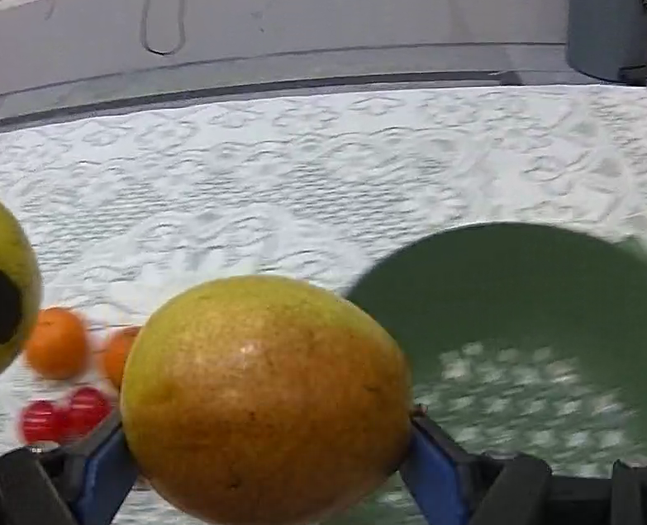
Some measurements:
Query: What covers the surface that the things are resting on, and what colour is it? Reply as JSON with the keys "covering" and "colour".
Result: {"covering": "lace-patterned tablecloth", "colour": "white"}
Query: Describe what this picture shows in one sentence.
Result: A gripper holds a large yellow-green and orange fruit above a white lace-patterned cloth, with a green perforated basket or bowl to the right and smaller orange and red round items to the left.
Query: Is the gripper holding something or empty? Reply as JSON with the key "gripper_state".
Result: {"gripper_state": "holding something"}
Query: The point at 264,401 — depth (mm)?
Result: 110 millimeters.
